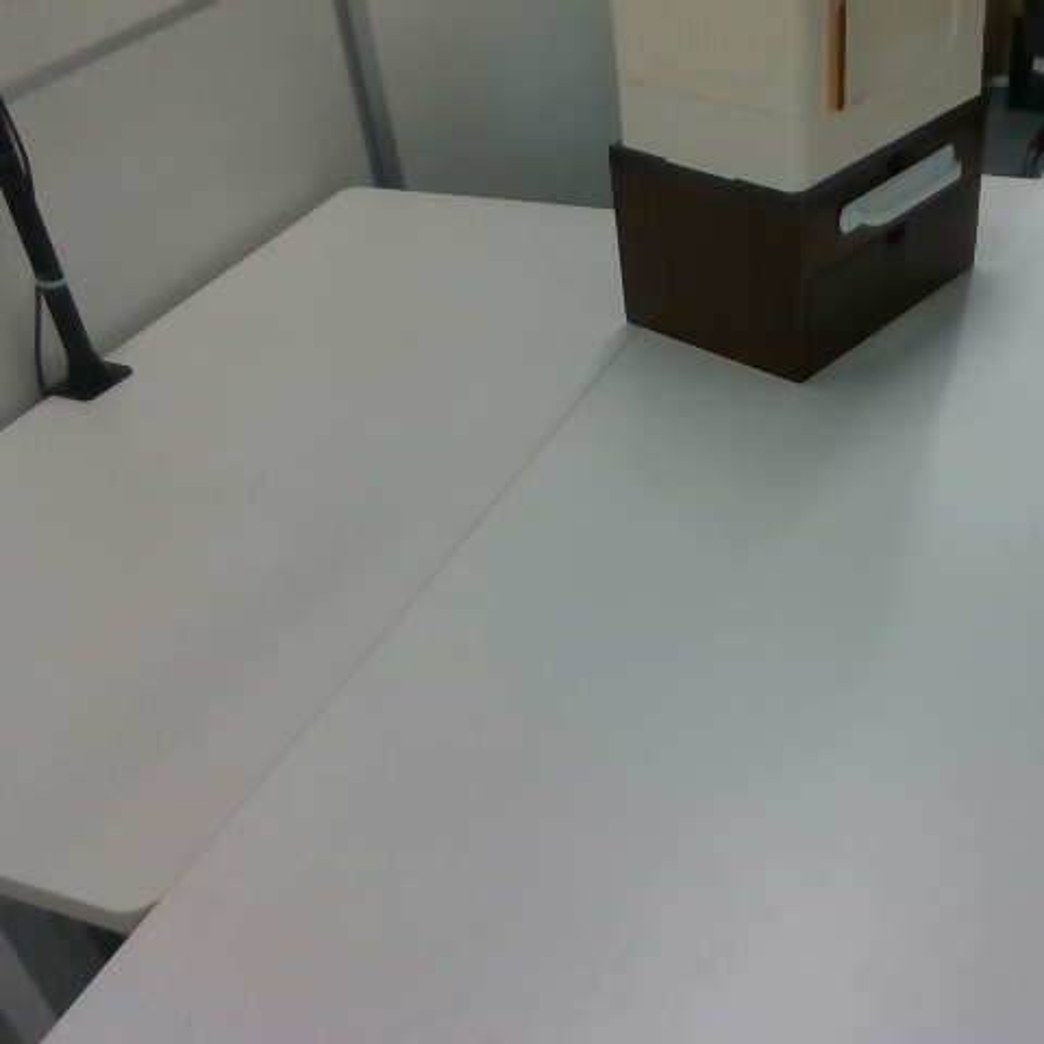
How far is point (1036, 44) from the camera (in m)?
1.02
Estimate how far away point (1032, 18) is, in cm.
99.2
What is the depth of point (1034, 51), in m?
1.02
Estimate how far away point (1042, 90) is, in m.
1.06
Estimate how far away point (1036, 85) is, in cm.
105.5
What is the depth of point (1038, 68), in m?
1.05
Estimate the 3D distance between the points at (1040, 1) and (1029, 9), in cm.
1.0
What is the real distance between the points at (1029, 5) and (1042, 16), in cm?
1.3
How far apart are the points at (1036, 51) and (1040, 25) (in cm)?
2.7
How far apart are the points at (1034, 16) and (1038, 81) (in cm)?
7.2
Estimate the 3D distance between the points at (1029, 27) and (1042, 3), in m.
0.03
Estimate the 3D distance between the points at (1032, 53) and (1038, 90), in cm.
3.8
